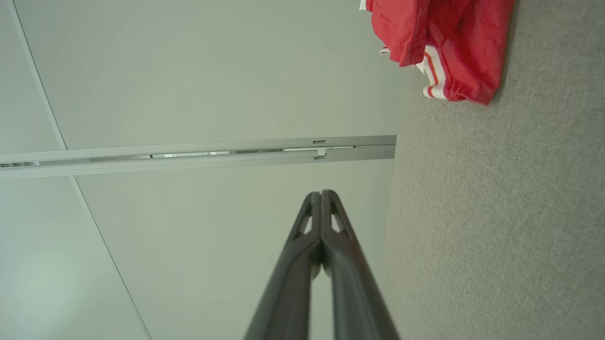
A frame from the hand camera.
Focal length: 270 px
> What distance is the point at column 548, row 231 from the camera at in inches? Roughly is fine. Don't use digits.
five inches
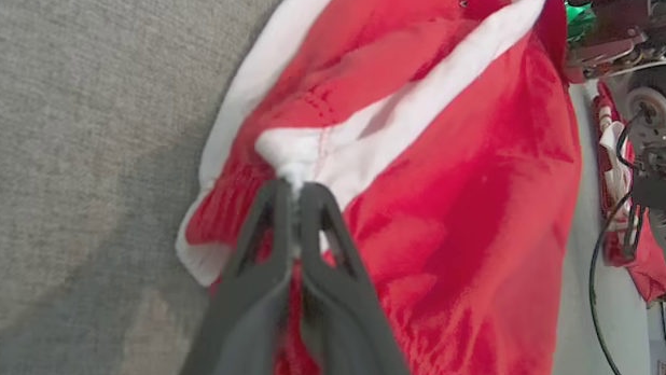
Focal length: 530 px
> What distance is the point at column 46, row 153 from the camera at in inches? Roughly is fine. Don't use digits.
four inches
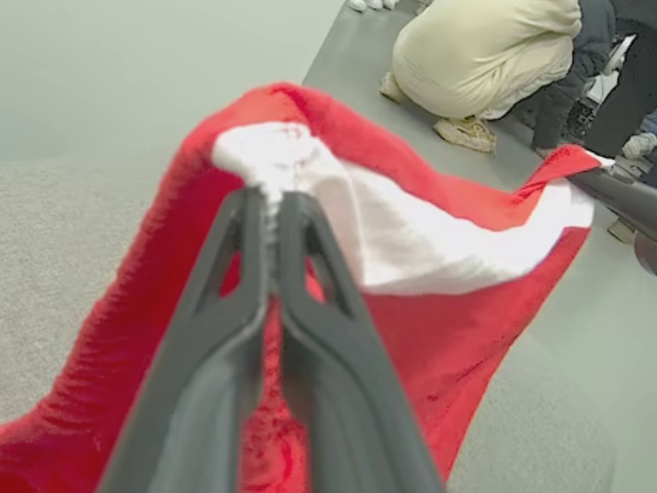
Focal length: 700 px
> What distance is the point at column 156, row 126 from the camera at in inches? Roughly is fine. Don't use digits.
forty-two inches
